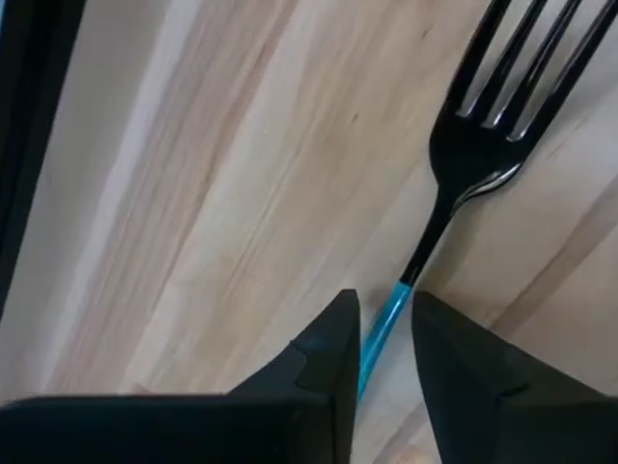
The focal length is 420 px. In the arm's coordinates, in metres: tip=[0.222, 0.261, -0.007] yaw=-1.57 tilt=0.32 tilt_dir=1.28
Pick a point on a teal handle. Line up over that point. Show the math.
Teal handle: pixel (384, 325)
Where the gripper would land: (388, 307)
Error right in the picture ≈ 0.000 m
Error up in the picture ≈ -0.005 m
Picture right, in the arm's axes = (cos(yaw), sin(yaw)) = (cos(-1.57), sin(-1.57)) = (0.001, -1.000)
Picture up, in the arm's axes = (-sin(yaw), cos(yaw)) = (1.000, 0.001)
Move = error right × picture right + error up × picture up = 0.000 × (0.001, -1.000) + (-0.005) × (1.000, 0.001) = (-0.005, 0.000) m
Goal = tip + move = (0.222, 0.261) + (-0.005, 0.000) = (0.217, 0.261) m
Distance to move = √((-0.005)² + 0.000²) = 0.005 m
Lined up to begin with (within 0.02 m)? 0.005 < 0.02, so yes
